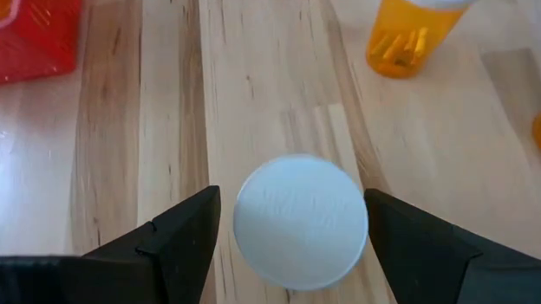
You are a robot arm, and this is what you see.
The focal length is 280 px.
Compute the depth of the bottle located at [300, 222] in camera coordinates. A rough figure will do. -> 9 cm
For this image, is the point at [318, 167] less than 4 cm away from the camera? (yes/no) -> No
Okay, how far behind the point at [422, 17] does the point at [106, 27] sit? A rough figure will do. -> 8 cm
